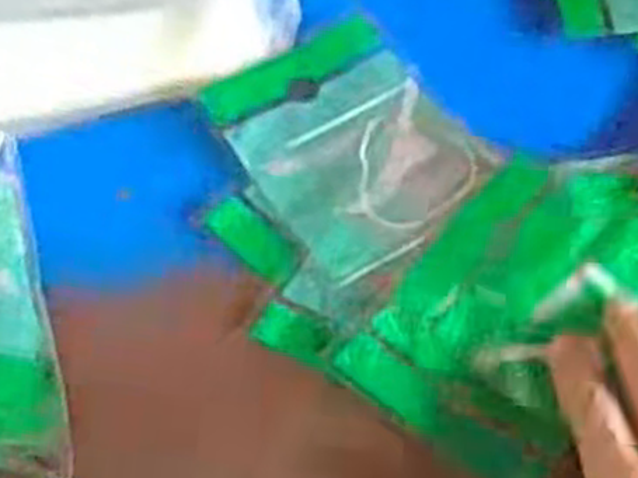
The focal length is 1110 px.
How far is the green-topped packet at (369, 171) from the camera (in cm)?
55.3
